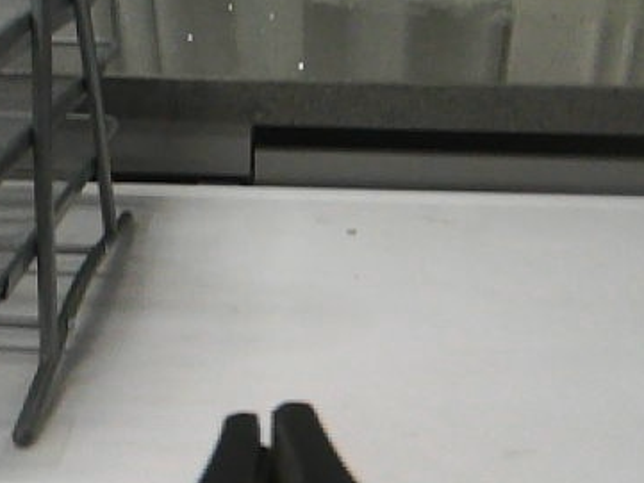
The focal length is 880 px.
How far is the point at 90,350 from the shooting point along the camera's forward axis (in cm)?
50.9

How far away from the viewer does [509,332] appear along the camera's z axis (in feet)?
1.811

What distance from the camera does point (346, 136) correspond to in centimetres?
75.5

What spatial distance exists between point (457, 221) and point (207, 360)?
0.911 ft

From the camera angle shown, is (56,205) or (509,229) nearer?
(56,205)

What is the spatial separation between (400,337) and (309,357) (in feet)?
0.199

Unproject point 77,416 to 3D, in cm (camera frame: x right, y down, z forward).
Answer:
(-12.7, 9.1, 45.1)

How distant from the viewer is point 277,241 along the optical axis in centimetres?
66.2

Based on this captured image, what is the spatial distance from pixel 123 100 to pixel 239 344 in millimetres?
299

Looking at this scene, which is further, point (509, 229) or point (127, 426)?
point (509, 229)

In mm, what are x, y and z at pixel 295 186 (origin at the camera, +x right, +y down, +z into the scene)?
(-24, -49, 770)

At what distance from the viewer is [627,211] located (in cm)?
74.1

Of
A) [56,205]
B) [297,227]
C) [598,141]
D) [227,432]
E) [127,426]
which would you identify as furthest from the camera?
[598,141]

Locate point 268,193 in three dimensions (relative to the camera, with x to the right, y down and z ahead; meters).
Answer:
(-0.046, -0.041, 0.745)

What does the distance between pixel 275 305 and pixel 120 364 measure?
11.6 cm

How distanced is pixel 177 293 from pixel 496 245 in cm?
24.7

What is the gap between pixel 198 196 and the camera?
73.4 centimetres

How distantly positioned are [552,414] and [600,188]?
1.136 ft

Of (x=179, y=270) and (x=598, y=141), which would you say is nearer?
(x=179, y=270)

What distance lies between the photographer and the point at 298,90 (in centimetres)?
72.8

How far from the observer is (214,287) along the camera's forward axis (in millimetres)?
590

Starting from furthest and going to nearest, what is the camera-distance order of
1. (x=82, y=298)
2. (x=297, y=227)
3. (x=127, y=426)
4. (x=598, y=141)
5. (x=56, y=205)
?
(x=598, y=141), (x=297, y=227), (x=82, y=298), (x=56, y=205), (x=127, y=426)

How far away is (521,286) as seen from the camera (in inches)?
24.09
